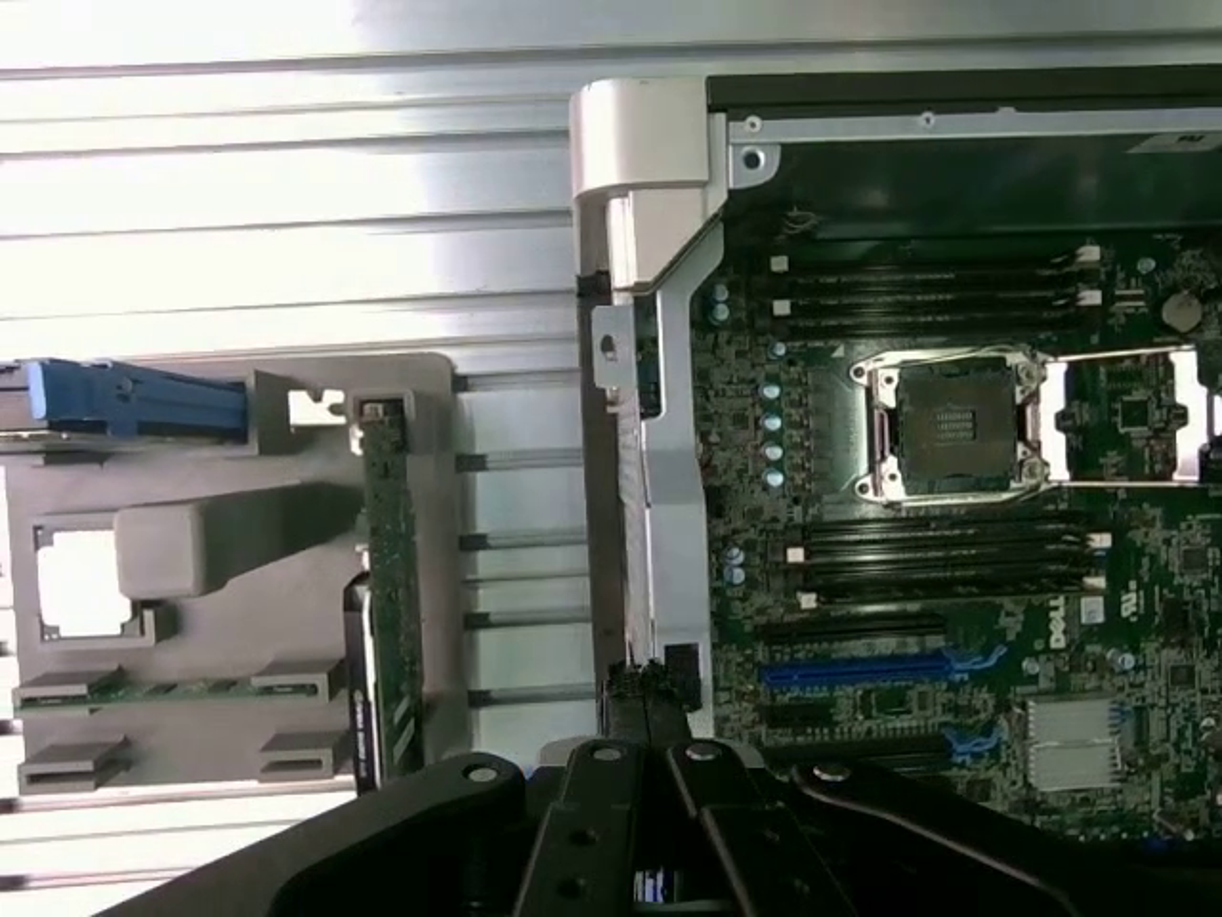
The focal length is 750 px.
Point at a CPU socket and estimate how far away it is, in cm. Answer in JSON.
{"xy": [951, 411], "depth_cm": 36.2}
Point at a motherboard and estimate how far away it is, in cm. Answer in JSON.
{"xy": [961, 453], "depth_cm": 36.3}
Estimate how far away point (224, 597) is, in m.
0.37
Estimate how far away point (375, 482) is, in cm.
30.0
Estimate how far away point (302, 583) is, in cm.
37.0
